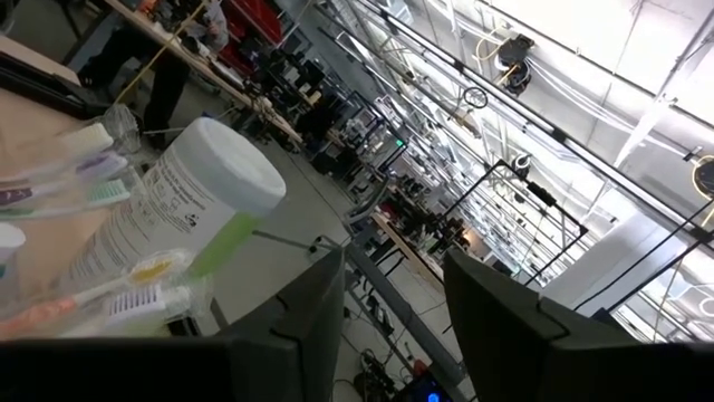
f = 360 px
Is the toothbrush at pixel (103, 166) positioned to the left or right of the gripper in this frame?
Answer:
left
Can you tell how far the toothbrush at pixel (103, 166) is from the camera (cm)?
Answer:
25.0 centimeters
